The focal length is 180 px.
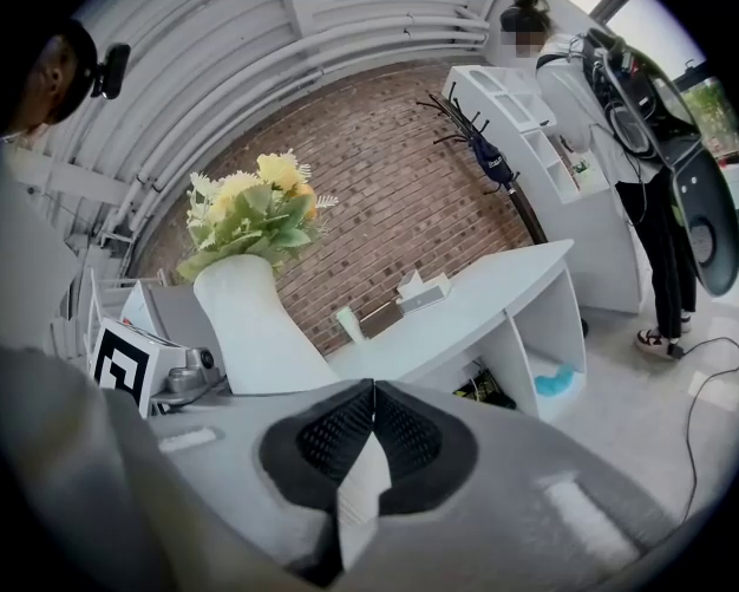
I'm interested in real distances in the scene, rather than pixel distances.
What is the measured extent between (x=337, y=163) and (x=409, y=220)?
0.593m

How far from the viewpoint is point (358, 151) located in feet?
3.170

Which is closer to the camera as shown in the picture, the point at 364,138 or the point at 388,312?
the point at 388,312

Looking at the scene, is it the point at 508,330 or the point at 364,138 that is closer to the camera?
the point at 508,330

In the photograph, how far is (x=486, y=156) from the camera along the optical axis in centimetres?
68.9

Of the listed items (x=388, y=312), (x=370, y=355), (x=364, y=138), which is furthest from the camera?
(x=364, y=138)

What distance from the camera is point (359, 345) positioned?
873 mm

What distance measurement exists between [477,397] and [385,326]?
0.744 meters

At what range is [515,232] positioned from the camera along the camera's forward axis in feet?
3.261

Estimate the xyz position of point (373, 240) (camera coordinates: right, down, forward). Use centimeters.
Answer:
(2.4, -32.4, 101.3)

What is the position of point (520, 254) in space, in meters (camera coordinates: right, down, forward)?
(0.644, -0.175, 0.620)

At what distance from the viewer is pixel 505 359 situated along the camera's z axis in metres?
0.627

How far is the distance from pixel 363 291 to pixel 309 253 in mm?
391

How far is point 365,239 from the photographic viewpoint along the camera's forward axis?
1.013 metres

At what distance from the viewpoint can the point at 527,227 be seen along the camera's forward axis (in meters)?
0.788

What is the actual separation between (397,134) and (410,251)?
83.6cm

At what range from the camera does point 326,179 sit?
3.225 ft

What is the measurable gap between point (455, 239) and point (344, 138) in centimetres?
99.1

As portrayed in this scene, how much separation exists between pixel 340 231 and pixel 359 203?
0.202 meters

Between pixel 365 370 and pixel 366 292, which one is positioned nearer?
pixel 365 370

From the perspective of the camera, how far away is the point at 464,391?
1001 millimetres

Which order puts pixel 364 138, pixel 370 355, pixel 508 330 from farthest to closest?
pixel 364 138
pixel 370 355
pixel 508 330

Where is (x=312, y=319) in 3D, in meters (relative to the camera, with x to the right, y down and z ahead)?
(-0.348, 0.144, 1.051)
